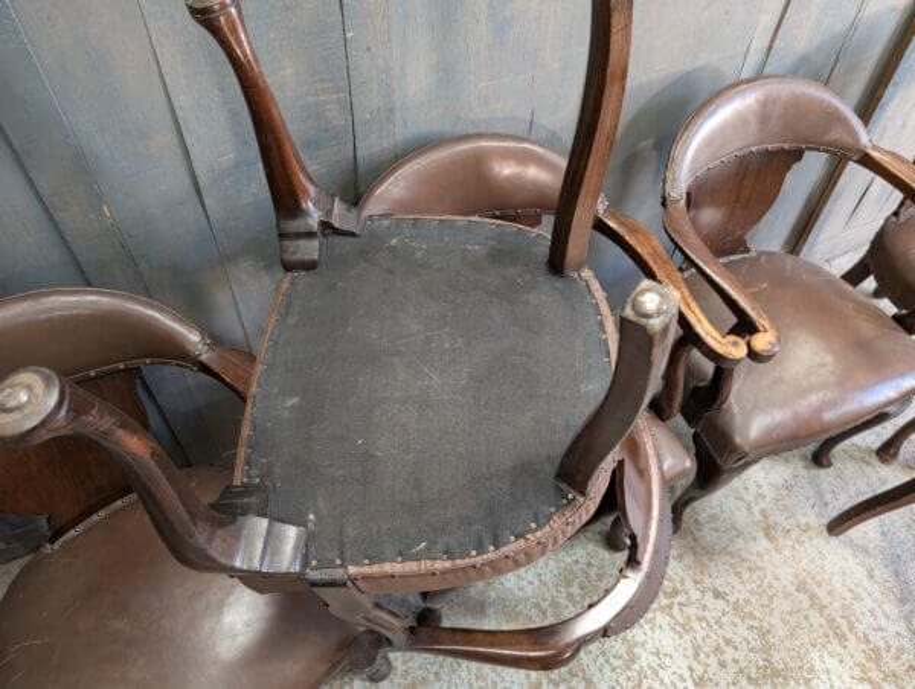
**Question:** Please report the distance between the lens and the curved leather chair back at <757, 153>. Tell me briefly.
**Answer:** About 168 centimeters from the camera.

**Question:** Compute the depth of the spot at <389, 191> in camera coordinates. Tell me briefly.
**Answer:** Close to 142 centimeters.

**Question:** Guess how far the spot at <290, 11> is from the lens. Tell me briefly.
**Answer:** Approximately 126 centimeters.

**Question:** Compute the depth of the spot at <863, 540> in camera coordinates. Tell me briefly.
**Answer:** 202 centimeters.

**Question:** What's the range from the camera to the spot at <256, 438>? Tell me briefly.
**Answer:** About 114 centimeters from the camera.

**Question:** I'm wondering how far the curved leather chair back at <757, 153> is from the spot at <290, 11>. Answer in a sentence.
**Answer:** I'd say 103 centimeters.

